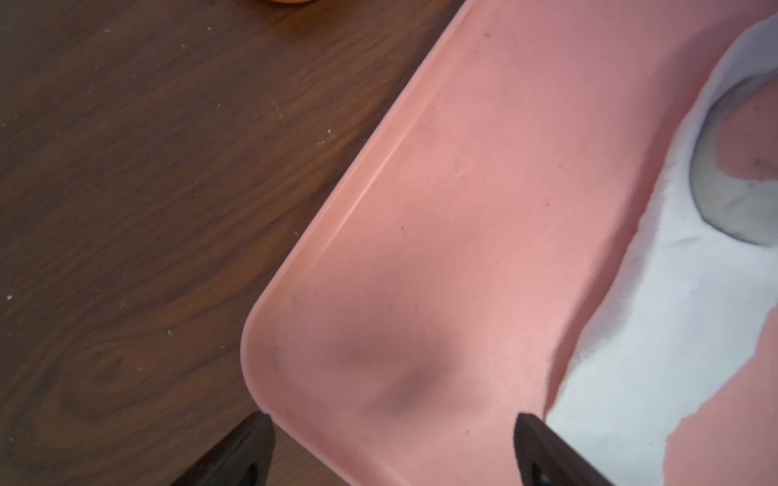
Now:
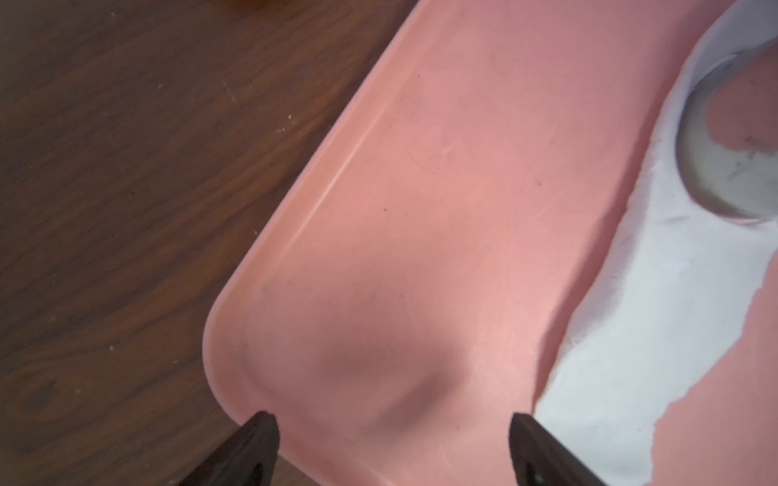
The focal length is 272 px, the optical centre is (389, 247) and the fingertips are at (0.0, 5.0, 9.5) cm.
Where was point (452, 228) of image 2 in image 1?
[464, 245]
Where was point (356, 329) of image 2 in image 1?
[377, 333]
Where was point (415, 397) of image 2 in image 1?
[430, 398]
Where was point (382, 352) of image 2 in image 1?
[397, 358]
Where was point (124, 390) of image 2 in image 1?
[178, 370]
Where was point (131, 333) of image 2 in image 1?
[186, 320]
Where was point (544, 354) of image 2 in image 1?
[554, 368]
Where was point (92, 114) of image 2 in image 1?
[162, 130]
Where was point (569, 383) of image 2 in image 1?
[579, 395]
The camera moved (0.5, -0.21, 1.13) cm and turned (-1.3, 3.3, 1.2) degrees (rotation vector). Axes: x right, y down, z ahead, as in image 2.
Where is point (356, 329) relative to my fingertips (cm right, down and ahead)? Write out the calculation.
Same point in image 1: (377, 333)
Lens distortion: small
With the camera's turn undone = (377, 333) rotated by (1.3, -3.3, -1.2) degrees = (363, 327)
Parallax in x = 363 − 356 = 7 px, too small to triangulate
Depth ≈ 12.2 cm
Right of the camera ≈ -1.5 cm
Down from the camera ≈ 3.4 cm
Offset = (right, down, depth) − fingertips = (-1.5, 3.4, 12.2) − (0.0, 5.0, 9.5) = (-1.5, -1.6, 2.7) cm
Between the fingers? no
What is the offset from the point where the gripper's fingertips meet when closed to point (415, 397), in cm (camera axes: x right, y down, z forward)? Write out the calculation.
Same point in image 1: (430, 398)
Lens distortion: small
With the camera's turn undone = (430, 398) rotated by (1.3, -3.3, -1.2) degrees = (417, 388)
Parallax in y = 388 − 397 = -9 px, too small to triangulate
Depth ≈ 12.4 cm
Right of the camera ≈ 1.2 cm
Down from the camera ≈ 6.4 cm
Offset = (right, down, depth) − fingertips = (1.2, 6.4, 12.4) − (0.0, 5.0, 9.5) = (1.2, 1.4, 2.9) cm
Between the fingers? no
